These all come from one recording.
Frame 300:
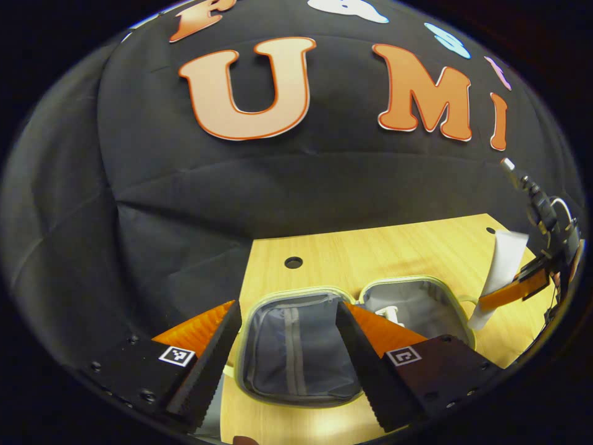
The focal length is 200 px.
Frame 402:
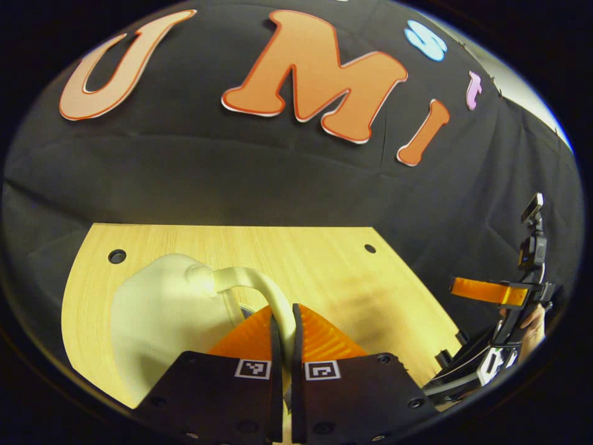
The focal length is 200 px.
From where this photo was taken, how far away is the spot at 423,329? That's 0.442 m.
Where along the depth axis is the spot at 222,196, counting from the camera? Roughly 0.498 m.
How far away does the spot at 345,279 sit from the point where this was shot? 0.607 m or so.
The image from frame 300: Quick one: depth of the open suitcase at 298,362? Depth: 0.286 m.
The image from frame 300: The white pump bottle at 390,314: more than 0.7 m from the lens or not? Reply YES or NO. NO
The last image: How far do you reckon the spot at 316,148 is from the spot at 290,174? Roughly 0.104 m in a straight line.
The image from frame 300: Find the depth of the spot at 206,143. 0.431 m from the camera.
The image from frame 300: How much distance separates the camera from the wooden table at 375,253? Around 0.610 m.
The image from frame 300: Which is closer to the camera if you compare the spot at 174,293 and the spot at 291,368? Pretty sure it's the spot at 291,368.
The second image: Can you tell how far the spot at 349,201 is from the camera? Looks like 0.660 m.
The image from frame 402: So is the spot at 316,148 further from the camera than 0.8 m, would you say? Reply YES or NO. NO
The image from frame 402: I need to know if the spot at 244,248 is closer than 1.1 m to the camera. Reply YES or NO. YES
